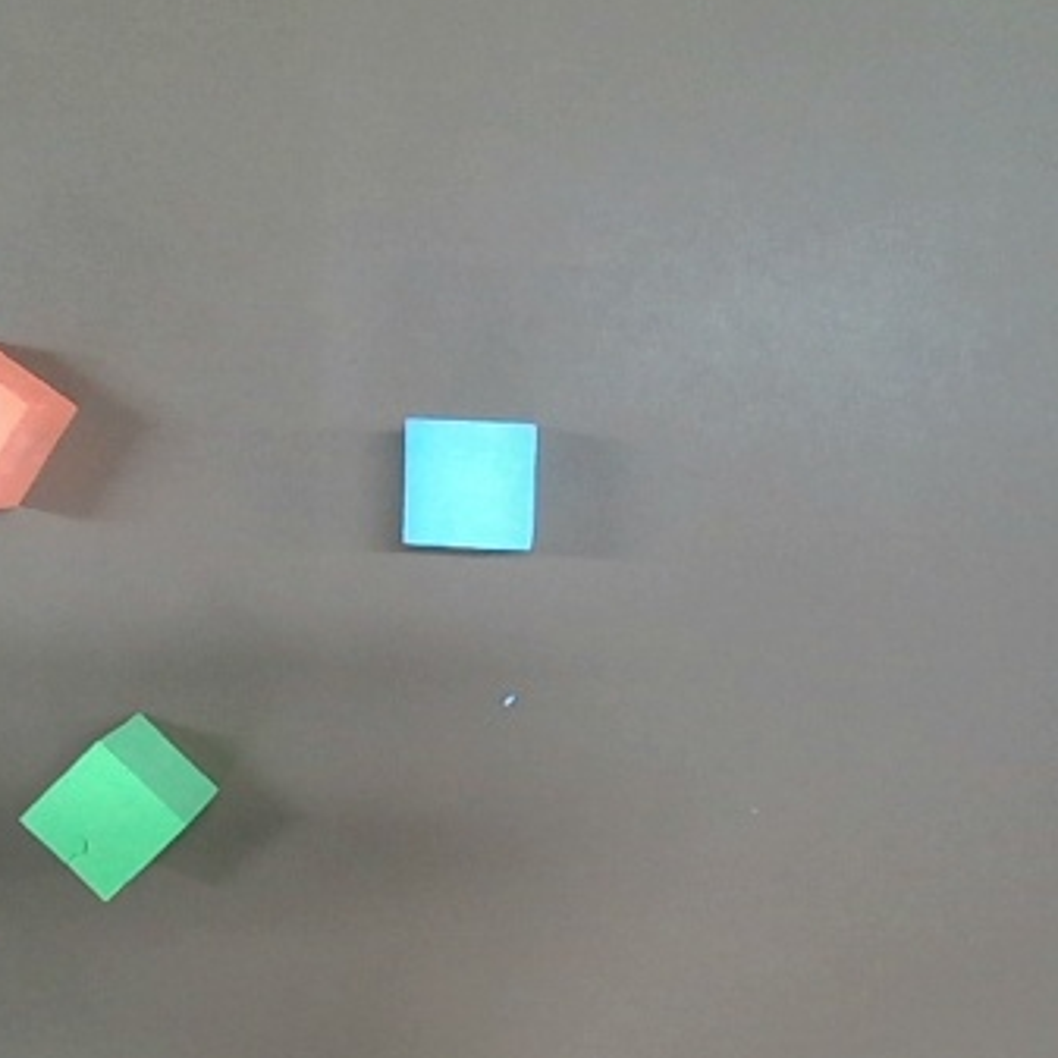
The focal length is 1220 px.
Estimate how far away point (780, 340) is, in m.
0.611
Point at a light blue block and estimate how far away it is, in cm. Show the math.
Pixel: (472, 469)
Opposite edges: (407, 483), (536, 487)
Span in pixels = sqrt((536 - 407)^2 + (487 - 483)^2) = 129 px
True span ≈ 6.0 cm
Depth = focal length * true span / span in pixels = 1220 * 6.0 / 129 = 56.7 cm
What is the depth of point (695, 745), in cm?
65.4
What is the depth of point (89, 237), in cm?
60.0
